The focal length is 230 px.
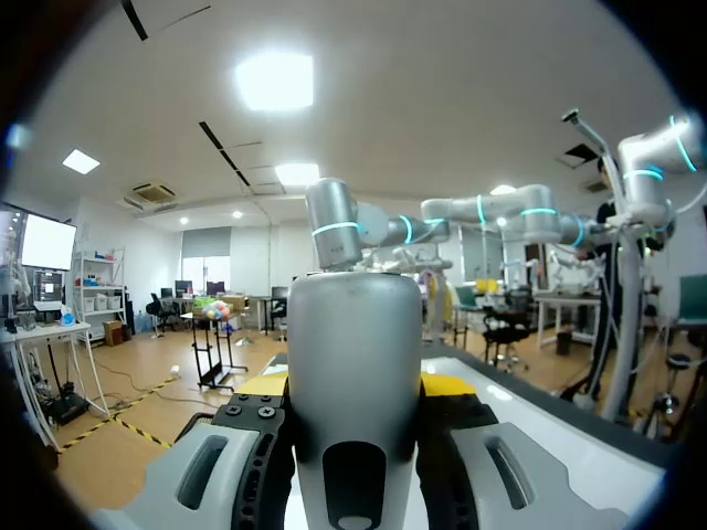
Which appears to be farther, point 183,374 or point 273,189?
point 273,189

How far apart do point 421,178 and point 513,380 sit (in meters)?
3.53

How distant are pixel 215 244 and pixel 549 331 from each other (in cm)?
702.7

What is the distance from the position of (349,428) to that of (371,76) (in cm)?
212.4

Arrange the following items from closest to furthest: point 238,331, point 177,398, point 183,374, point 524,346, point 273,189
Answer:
1. point 177,398
2. point 183,374
3. point 524,346
4. point 273,189
5. point 238,331

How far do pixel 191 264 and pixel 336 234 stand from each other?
5.61 meters

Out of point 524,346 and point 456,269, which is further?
point 456,269

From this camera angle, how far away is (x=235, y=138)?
6.659 feet

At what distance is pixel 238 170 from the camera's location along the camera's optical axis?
109.09 inches

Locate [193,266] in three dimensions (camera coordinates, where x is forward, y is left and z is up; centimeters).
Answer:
(449.8, 386.0, 15.1)

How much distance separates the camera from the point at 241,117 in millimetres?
1698

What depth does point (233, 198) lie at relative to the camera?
12.098ft

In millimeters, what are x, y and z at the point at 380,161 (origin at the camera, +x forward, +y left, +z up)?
(2954, -297, 1531)

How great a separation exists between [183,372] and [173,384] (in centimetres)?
40.1

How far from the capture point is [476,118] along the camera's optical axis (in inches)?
71.35

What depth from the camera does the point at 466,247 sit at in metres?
4.83

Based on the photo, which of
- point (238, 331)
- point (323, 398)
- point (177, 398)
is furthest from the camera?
point (238, 331)

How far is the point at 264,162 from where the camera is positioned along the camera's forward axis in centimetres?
271.0

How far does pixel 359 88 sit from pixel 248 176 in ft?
7.26

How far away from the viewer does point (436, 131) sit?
2.17 metres

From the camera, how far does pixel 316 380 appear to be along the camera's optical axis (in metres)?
0.07

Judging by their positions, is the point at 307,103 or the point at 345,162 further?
the point at 345,162

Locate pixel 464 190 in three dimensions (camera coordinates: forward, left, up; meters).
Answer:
(3.841, -1.957, 1.534)
